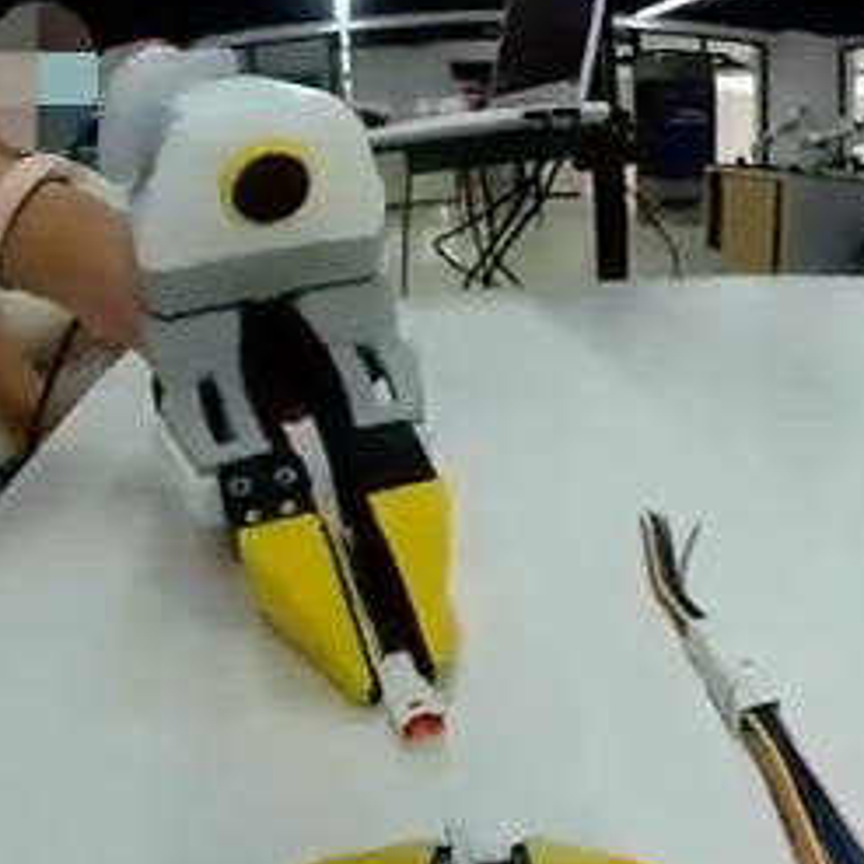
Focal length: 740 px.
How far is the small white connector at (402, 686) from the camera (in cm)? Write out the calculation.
Actual size ~ 2.2 cm
Edges: (387, 655), (429, 739)
Size in the image = sqrt((429 - 387)**2 + (739 - 655)**2) = 94 px
Depth = focal length * actual size / size in the image = 740 * 2.2 / 94 = 17.3 cm
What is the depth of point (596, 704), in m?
0.170
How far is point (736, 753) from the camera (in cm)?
15.2
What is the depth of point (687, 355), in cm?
41.8
